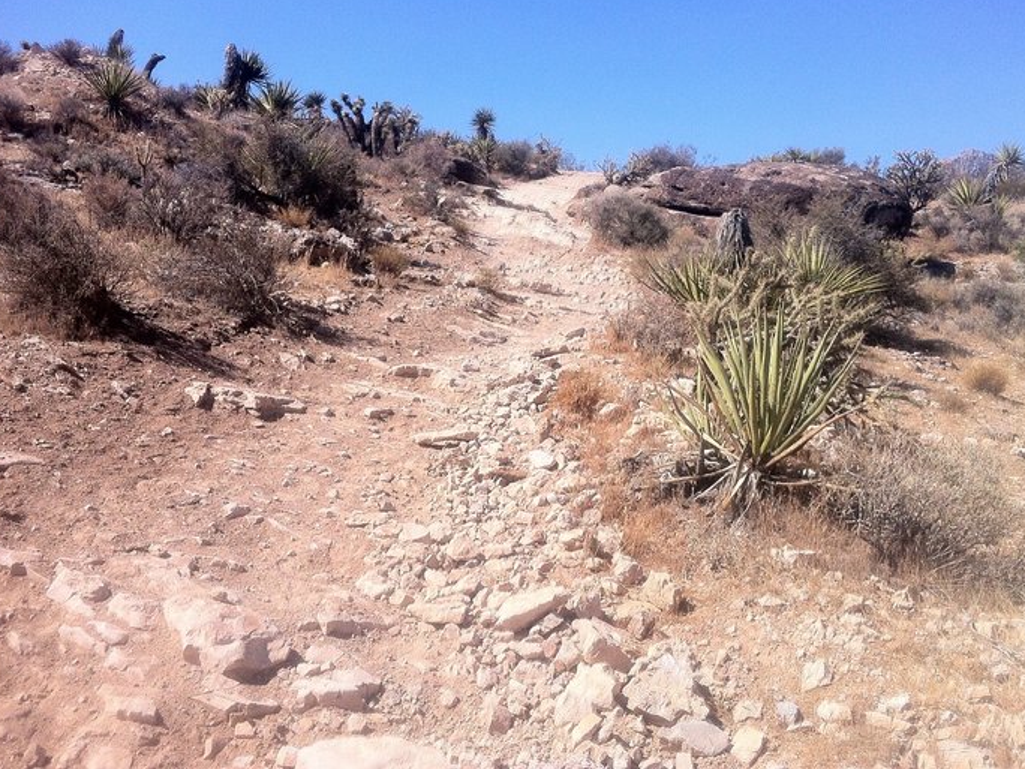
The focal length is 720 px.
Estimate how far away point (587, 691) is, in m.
2.799
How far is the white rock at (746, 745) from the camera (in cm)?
261.5
